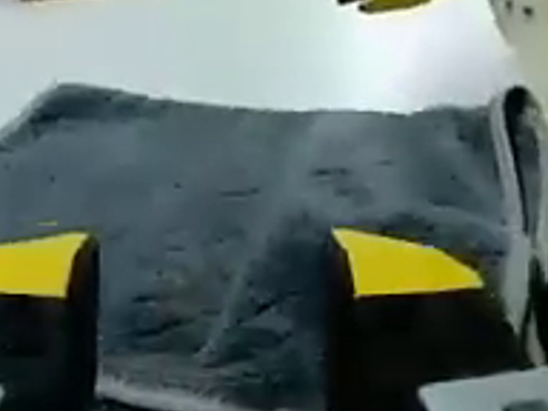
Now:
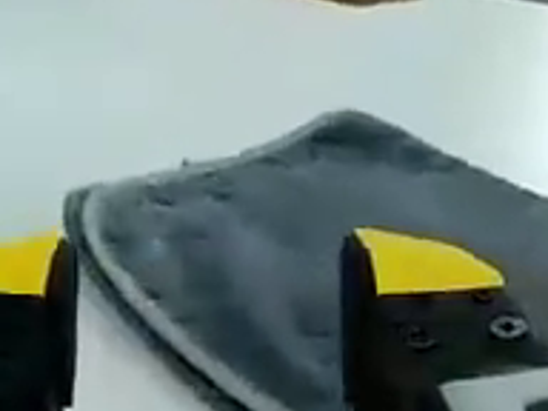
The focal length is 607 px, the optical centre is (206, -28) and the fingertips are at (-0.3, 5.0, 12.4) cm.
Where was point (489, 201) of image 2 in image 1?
[195, 129]
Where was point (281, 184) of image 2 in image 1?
[2, 168]
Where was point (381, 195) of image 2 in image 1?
[92, 152]
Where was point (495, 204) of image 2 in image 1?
[201, 130]
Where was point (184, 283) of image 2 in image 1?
out of view
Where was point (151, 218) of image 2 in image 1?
out of view
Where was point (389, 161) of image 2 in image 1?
[101, 119]
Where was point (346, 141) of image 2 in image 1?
[64, 114]
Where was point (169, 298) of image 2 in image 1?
out of view
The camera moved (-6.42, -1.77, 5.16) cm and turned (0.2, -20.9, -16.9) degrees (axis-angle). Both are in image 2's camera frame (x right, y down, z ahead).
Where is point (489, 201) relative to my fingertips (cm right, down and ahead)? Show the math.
In image 1: (195, 129)
Lens distortion: too large to triangulate
Estimated depth ≈ 29.8 cm
Right of the camera ≈ 16.0 cm
Down from the camera ≈ 12.9 cm
From the fingertips = (right, down, depth) − fingertips = (16.0, 12.9, 29.8) − (-0.3, 5.0, 12.4) = (16.3, 7.9, 17.4) cm
If I closed now, would that point be between the fingertips? no
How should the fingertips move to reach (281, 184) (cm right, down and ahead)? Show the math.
In image 1: (2, 168)
Lens distortion: too large to triangulate
Estimated depth ≈ 31.4 cm
Right of the camera ≈ 4.1 cm
Down from the camera ≈ 11.5 cm
From the fingertips = (right, down, depth) − fingertips = (4.1, 11.5, 31.4) − (-0.3, 5.0, 12.4) = (4.4, 6.5, 19.0) cm
If I closed now, would that point be between the fingertips? no
